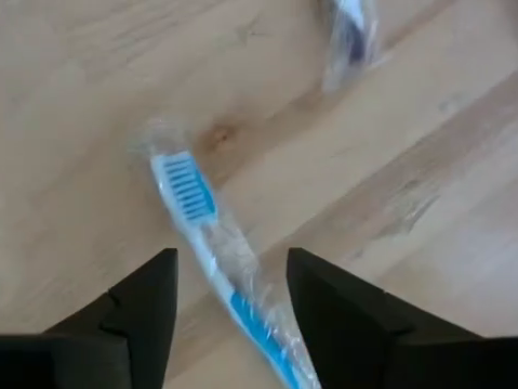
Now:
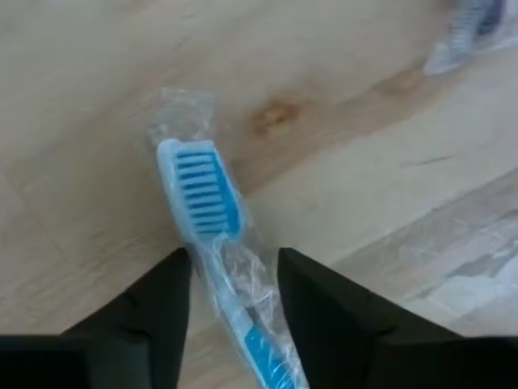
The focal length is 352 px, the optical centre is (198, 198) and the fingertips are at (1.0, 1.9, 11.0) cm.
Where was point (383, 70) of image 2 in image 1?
[291, 93]
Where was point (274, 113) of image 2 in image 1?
[219, 133]
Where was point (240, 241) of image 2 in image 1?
[218, 222]
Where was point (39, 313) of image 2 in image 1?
[63, 305]
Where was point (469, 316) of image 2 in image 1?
[398, 267]
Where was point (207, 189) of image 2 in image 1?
[190, 185]
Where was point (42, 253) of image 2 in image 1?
[63, 256]
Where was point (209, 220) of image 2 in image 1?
[194, 208]
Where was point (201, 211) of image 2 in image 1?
[188, 202]
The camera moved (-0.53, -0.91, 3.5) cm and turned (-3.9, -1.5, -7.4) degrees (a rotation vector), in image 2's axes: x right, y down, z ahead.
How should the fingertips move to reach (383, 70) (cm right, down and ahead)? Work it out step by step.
In image 1: (291, 93)
Lens distortion: small
With the camera's turn undone = (291, 93) rotated by (3.9, 1.5, 7.4) degrees = (318, 79)
Parallax in x = 318 - 383 = -65 px
Pixels from centre = 318 - 198 = 120 px
Depth = (focal length * move right - pixels from centre * move ahead) / parallax = (352 * (-0.53) - 120 * 3.5) / (-65) = (-186.56 - 420) / (-65) = -606.56 / (-65) = 9.3 cm
Right of the camera = (x - centre x) * depth / focal length = (383 - 198) * 9.3 / 352 = 4.9 cm
Down from the camera = (y - centre y) * depth / focal length = (70 - 198) * 9.3 / 352 = -3.4 cm
Offset = (right, down, depth) - fingertips = (4.9, -3.4, 9.3) - (1.0, 1.9, 11.0) = (3.9, -5.3, -1.7) cm
Is that point where the fingertips would close? no
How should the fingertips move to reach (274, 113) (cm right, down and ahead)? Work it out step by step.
In image 1: (219, 133)
Lens distortion: small
With the camera's turn undone = (219, 133) rotated by (3.9, 1.5, 7.4) degrees = (239, 112)
Parallax in x = 239 - 274 = -35 px
Pixels from centre = 239 - 198 = 41 px
Depth = (focal length * move right - pixels from centre * move ahead) / parallax = (352 * (-0.53) - 41 * 3.5) / (-35) = (-186.56 - 143.5) / (-35) = -330.06 / (-35) = 9.4 cm
Right of the camera = (x - centre x) * depth / focal length = (274 - 198) * 9.4 / 352 = 2.0 cm
Down from the camera = (y - centre y) * depth / focal length = (113 - 198) * 9.4 / 352 = -2.3 cm
Offset = (right, down, depth) - fingertips = (2.0, -2.3, 9.4) - (1.0, 1.9, 11.0) = (1.0, -4.2, -1.6) cm
Is that point where the fingertips would close? no
